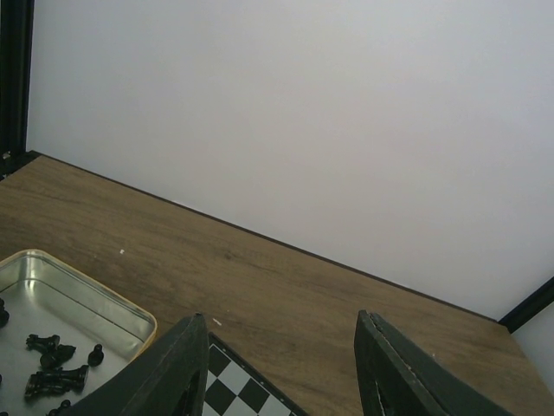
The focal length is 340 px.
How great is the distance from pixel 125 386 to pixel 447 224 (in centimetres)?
77.7

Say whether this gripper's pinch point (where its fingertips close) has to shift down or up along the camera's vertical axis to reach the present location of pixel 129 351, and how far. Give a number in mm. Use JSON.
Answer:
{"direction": "down", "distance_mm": 132}

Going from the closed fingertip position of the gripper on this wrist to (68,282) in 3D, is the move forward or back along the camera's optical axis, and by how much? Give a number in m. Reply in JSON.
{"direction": "forward", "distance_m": 0.308}

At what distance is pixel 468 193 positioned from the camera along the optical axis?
0.690 meters

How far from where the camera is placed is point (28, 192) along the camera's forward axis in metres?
0.529

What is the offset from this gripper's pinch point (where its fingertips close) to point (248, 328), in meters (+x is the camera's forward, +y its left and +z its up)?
(0.411, 0.049, -0.140)

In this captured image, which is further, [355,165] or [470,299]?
[470,299]

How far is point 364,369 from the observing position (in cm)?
8.6

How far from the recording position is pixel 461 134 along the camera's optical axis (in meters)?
0.624

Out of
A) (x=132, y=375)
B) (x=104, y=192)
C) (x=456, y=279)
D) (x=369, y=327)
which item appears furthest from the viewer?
(x=456, y=279)

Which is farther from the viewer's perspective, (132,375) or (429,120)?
(429,120)

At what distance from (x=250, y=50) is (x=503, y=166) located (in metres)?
0.527

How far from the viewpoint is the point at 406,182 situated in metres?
0.676

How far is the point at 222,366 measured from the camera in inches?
16.63

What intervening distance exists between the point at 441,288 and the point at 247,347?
56.9 cm

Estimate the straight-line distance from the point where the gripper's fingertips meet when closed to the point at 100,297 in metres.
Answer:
0.379

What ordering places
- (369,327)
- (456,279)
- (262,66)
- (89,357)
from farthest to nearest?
(456,279) → (262,66) → (89,357) → (369,327)

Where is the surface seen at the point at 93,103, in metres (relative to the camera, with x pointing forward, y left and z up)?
(0.593, 0.331, 0.189)

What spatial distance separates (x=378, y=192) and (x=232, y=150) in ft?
0.998

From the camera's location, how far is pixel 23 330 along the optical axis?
367 mm

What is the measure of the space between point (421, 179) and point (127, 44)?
58.3 centimetres

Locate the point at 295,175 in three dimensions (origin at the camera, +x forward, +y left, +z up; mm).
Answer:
(668, -30, 70)

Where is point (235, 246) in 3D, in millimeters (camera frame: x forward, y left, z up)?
(647, 87, -67)

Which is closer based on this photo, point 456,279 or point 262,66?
point 262,66

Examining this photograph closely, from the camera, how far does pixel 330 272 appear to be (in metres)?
0.712

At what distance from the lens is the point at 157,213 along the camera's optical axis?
0.624 metres

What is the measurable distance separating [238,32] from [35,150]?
0.447 m
